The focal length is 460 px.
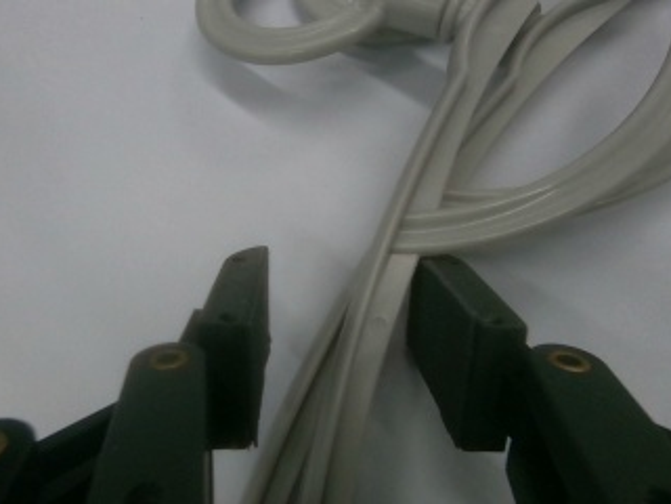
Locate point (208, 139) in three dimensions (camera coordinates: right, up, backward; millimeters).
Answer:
(-39, 34, -136)

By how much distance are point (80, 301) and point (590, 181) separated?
0.435 ft

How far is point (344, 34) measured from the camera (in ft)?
0.403

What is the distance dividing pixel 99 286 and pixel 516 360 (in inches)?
4.26

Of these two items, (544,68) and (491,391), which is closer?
(491,391)

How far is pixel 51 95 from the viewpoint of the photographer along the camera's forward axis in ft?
0.480

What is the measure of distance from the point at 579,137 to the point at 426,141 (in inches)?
1.99

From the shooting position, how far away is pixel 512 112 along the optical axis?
119 millimetres

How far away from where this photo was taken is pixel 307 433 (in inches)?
4.07

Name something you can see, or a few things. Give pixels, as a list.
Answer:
- grey plastic hangers (401, 284)

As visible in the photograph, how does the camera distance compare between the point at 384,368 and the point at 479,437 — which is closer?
the point at 479,437

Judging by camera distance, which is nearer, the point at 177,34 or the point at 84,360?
the point at 84,360

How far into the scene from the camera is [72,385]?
11.6 centimetres

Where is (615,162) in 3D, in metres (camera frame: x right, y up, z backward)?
(0.061, 0.020, -0.105)

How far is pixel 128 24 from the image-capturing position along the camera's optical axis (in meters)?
0.153

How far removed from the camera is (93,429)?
0.062 meters

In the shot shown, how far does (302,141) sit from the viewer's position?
13.2 cm
